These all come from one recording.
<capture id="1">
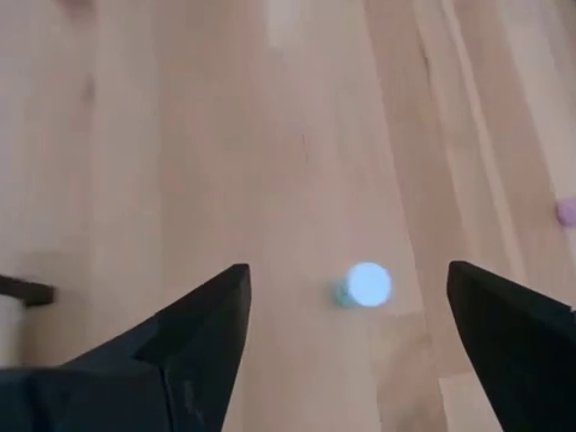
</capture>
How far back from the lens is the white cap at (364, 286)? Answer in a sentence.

Its depth is about 0.231 meters.

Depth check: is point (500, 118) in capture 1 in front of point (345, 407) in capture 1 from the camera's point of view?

nope

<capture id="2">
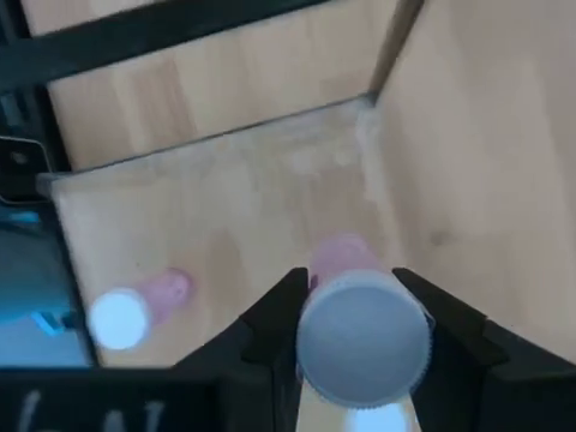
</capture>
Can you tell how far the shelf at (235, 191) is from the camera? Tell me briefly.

0.235 meters from the camera.

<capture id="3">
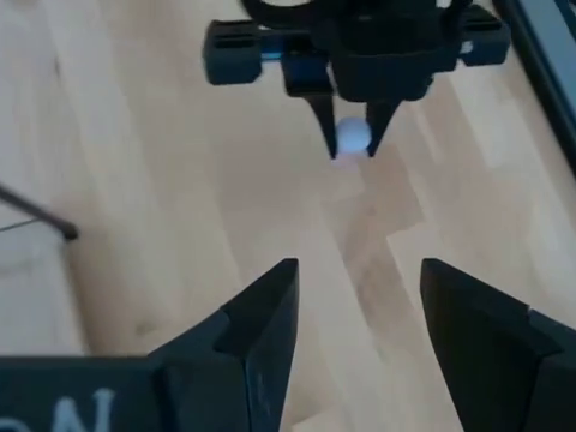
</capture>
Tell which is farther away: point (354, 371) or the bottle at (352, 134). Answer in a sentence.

That would be point (354, 371).

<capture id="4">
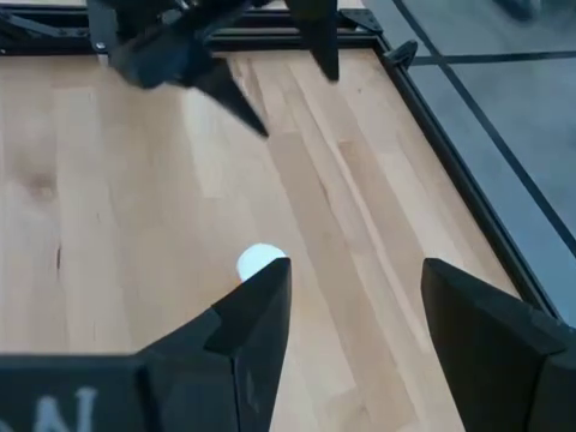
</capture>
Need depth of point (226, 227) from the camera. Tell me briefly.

Around 0.437 meters.

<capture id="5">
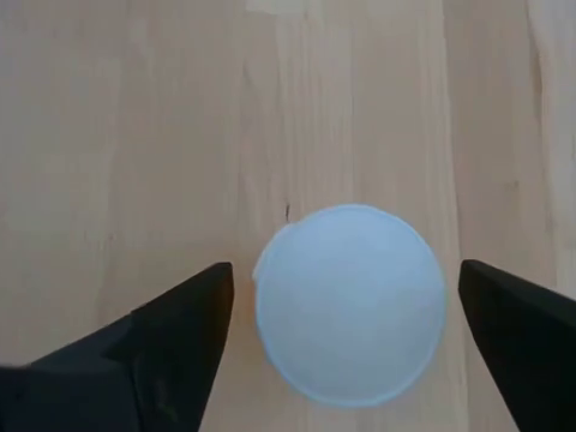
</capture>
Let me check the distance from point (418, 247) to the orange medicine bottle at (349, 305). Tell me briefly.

About 0.021 meters, straight-line.

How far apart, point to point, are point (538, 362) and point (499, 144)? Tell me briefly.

Estimated: 0.126 meters.

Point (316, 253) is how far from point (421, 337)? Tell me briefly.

Looks like 0.031 meters.

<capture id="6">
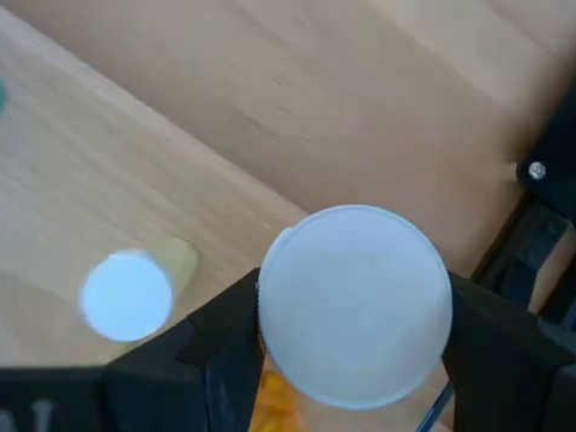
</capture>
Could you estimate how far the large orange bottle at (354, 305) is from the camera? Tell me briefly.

About 0.087 meters from the camera.

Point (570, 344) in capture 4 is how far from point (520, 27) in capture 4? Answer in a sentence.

They're about 3.232 meters apart.

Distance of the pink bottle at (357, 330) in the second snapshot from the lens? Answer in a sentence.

It's 0.074 meters away.

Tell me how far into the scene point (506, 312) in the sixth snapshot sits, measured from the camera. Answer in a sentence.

The camera is 0.073 meters from point (506, 312) in the sixth snapshot.

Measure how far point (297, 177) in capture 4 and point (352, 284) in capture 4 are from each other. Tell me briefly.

About 0.152 meters apart.

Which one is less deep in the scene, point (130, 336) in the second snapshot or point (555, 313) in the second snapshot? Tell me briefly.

Closer: point (130, 336) in the second snapshot

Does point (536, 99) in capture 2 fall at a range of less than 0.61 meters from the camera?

yep

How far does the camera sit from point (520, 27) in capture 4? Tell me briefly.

2.556 meters, roughly.

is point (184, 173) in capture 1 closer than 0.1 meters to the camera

nope

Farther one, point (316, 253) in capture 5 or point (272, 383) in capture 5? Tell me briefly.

Point (272, 383) in capture 5.

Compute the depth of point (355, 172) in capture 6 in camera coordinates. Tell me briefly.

0.233 meters from the camera.

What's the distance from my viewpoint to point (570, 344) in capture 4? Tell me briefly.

About 0.059 meters from the camera.

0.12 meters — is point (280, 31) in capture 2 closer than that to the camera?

nope

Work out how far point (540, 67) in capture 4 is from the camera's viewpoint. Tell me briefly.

Depth: 2.329 meters.

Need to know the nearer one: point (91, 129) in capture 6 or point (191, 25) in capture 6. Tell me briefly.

Should be point (91, 129) in capture 6.

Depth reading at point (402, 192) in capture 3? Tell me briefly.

Maybe 0.387 meters.

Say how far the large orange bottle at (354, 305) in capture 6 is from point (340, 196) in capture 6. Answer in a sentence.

That's roughly 0.152 meters.

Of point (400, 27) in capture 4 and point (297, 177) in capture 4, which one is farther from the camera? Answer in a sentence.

The farther one is point (400, 27) in capture 4.

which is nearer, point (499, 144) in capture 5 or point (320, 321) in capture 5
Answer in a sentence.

Point (320, 321) in capture 5 is closer to the camera.

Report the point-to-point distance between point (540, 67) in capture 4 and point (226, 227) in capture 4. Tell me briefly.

About 2.695 meters.

